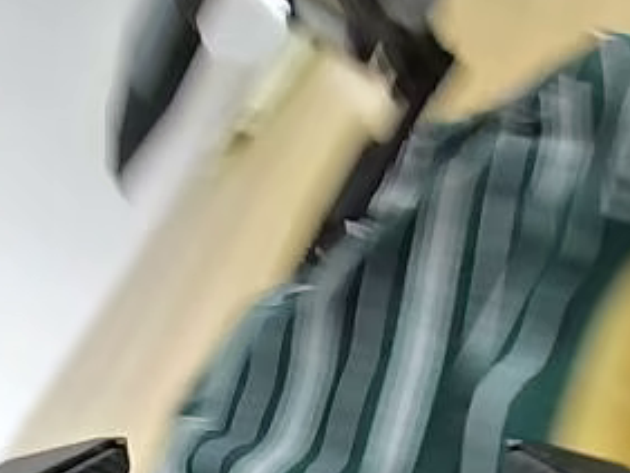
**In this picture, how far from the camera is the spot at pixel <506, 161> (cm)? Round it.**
I'd say 26 cm.

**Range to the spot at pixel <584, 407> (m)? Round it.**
The spot at pixel <584, 407> sits about 0.18 m away.

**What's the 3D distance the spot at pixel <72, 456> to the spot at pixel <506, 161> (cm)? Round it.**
That's roughly 21 cm.

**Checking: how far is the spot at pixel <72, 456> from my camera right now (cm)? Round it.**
It's 8 cm away.

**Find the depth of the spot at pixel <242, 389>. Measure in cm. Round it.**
Approximately 30 cm.

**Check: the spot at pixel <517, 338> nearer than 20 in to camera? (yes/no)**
yes

